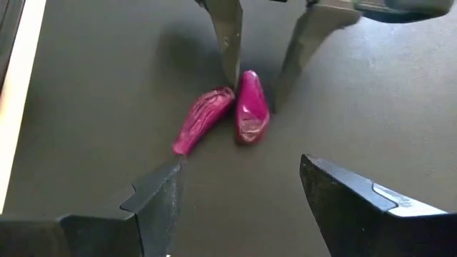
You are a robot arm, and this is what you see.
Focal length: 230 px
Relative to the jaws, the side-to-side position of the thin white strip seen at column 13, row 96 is 18.1 cm to the left.
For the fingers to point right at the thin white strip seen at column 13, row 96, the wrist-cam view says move up.
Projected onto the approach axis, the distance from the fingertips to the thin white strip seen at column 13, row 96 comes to 8.3 cm.
